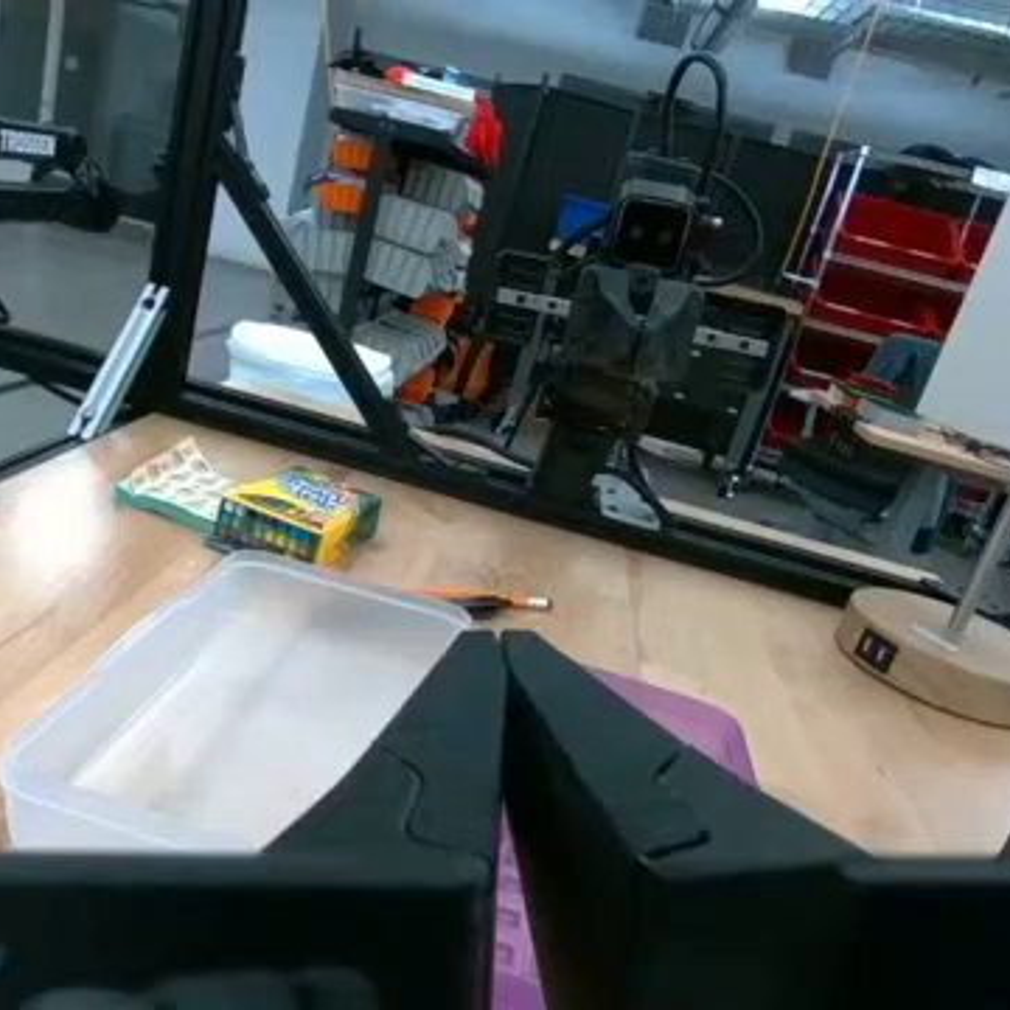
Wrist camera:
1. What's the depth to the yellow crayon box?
0.576 metres.
